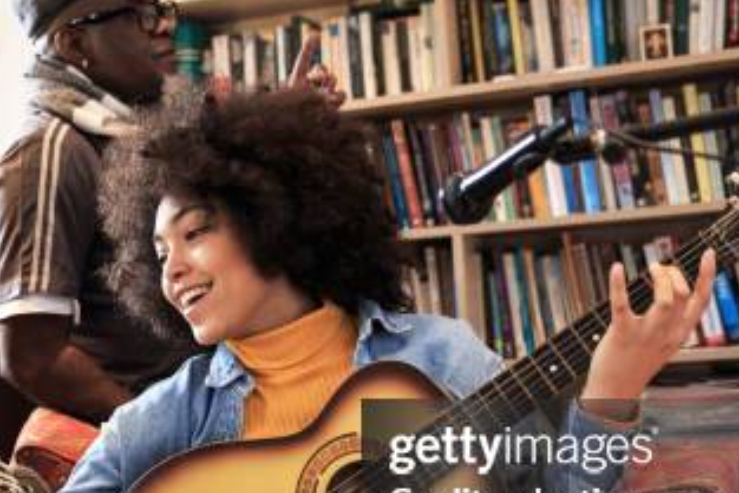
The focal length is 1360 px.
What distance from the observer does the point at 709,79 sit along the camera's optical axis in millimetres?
3297

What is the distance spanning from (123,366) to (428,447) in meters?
0.79

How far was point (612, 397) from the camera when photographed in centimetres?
123

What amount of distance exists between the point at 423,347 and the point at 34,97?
0.95m

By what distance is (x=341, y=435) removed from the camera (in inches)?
53.7

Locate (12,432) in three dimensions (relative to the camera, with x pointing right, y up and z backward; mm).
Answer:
(-632, -331, -2365)

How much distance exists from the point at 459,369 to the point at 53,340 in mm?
742

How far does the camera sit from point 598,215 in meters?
3.17

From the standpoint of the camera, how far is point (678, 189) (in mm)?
3185

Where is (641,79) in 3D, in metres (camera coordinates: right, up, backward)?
(0.62, 0.39, -3.25)

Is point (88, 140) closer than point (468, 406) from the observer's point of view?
No

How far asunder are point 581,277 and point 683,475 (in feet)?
5.53

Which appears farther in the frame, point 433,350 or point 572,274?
point 572,274

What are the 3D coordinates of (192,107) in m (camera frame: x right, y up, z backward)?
(-0.21, 0.16, -1.61)

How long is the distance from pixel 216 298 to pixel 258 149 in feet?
0.59

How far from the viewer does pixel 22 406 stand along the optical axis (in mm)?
2379

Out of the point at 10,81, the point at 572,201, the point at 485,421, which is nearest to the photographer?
the point at 485,421

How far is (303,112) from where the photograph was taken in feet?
5.27

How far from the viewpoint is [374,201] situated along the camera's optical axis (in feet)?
5.22

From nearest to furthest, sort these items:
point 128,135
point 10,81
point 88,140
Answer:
point 128,135
point 88,140
point 10,81

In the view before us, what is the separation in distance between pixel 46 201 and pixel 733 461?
1.00m

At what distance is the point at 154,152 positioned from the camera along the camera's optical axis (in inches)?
61.7

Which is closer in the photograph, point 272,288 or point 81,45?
point 272,288
